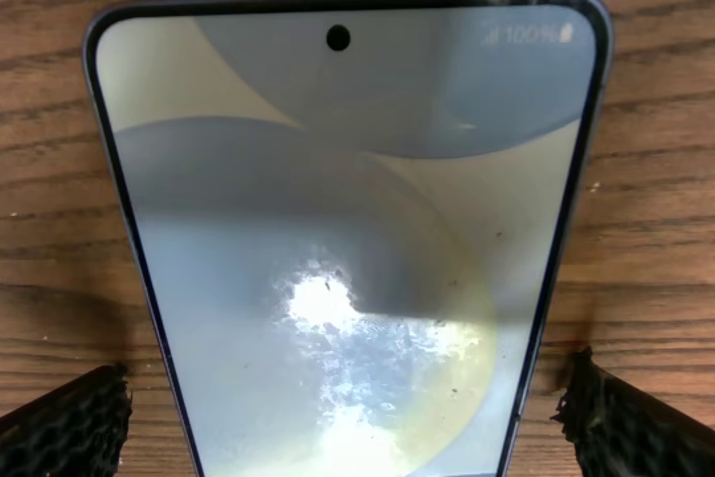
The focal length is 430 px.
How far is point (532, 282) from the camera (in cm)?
8.2
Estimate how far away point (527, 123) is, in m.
0.067
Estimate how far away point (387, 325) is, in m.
0.086
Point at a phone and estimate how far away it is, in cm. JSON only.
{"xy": [346, 239], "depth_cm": 7.7}
